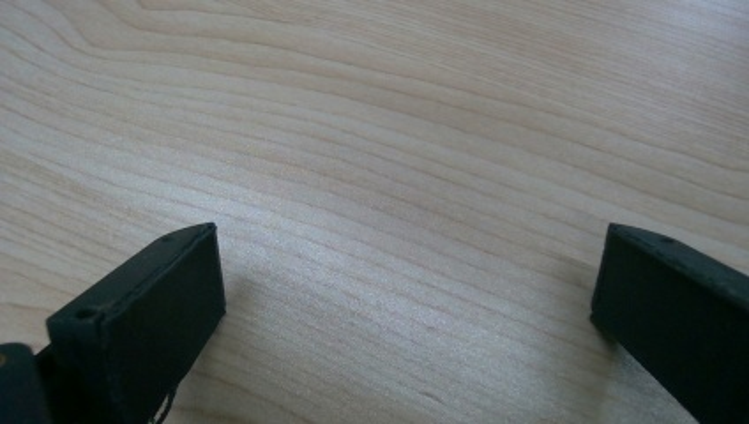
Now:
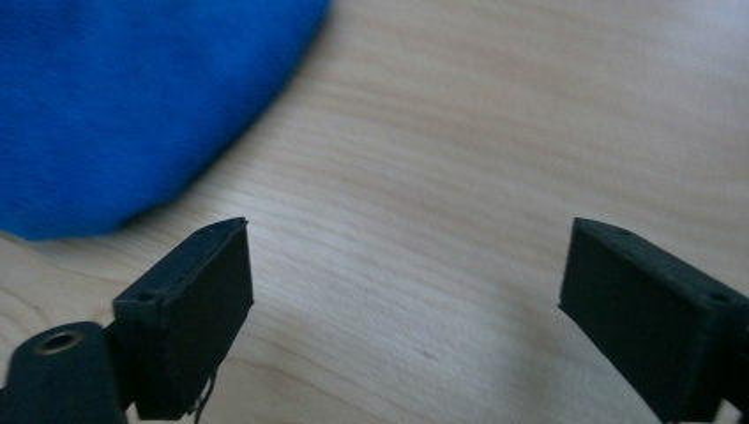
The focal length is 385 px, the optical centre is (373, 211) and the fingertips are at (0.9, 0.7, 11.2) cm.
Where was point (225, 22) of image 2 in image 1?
out of view
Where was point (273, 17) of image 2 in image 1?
out of view
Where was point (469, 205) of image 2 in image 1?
[474, 204]
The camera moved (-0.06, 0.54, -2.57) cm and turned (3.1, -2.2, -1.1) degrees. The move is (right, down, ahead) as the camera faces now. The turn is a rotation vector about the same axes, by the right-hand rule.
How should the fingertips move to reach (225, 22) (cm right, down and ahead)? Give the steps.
In image 1: out of view, so can't triangulate
Depth by eye ≈ 15.8 cm
Right of the camera = (x - centre x) * depth / focal length = (225 - 373) * 15.8 / 385 = -6.1 cm
Down from the camera = (y - centre y) * depth / focal length = (22 - 211) * 15.8 / 385 = -7.8 cm
Offset = (right, down, depth) - fingertips = (-6.1, -7.8, 15.8) - (0.9, 0.7, 11.2) = (-7.0, -8.5, 4.6) cm
Between the fingers? no
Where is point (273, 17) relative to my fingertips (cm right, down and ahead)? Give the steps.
In image 1: out of view, so can't triangulate
Depth by eye ≈ 16.2 cm
Right of the camera = (x - centre x) * depth / focal length = (273 - 373) * 16.2 / 385 = -4.2 cm
Down from the camera = (y - centre y) * depth / focal length = (17 - 211) * 16.2 / 385 = -8.2 cm
Offset = (right, down, depth) - fingertips = (-4.2, -8.2, 16.2) - (0.9, 0.7, 11.2) = (-5.1, -8.9, 5.0) cm
Between the fingers? no
